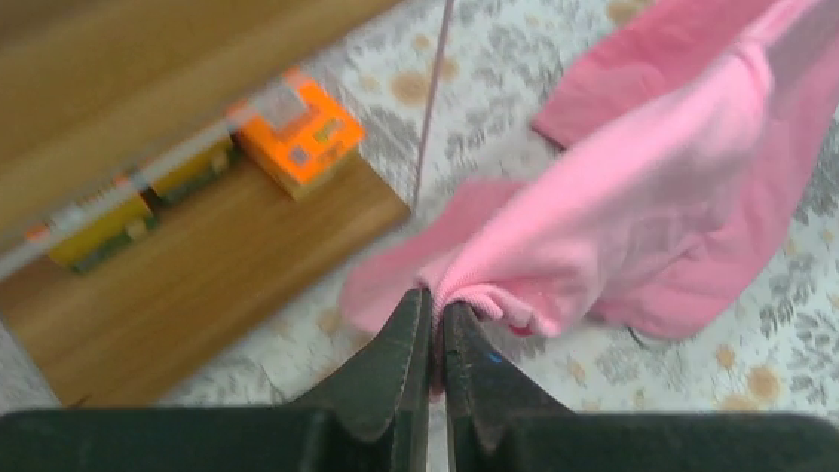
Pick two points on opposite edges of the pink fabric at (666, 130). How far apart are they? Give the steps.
True size ≈ 25.6 cm
Endpoints: (592, 50), (776, 248)
Size in pixels = sqrt((776 - 592)^2 + (248 - 50)^2) = 270 px
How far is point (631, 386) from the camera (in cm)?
47.2
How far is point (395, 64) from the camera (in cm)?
56.8
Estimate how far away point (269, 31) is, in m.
0.254
